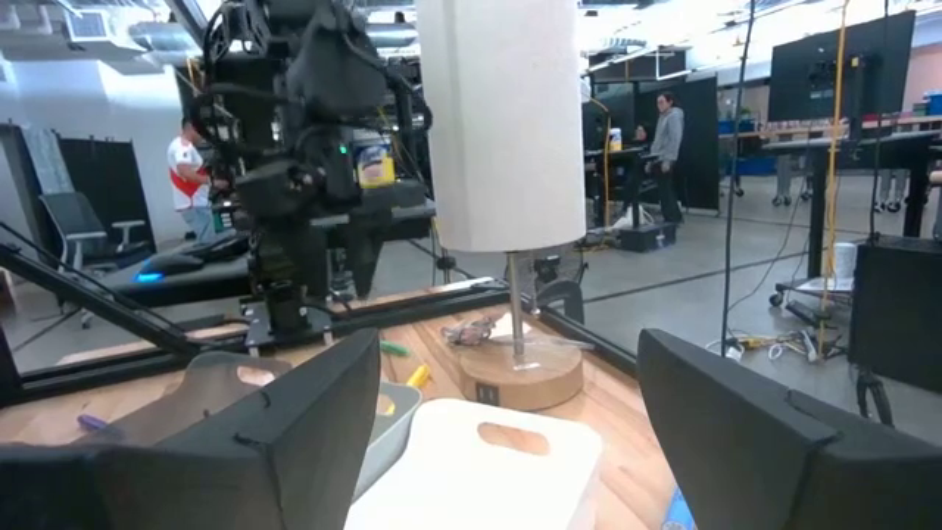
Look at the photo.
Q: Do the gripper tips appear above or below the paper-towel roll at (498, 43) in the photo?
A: below
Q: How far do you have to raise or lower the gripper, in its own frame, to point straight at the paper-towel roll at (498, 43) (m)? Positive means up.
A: +0.092
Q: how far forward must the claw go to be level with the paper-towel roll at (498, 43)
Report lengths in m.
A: 0.331
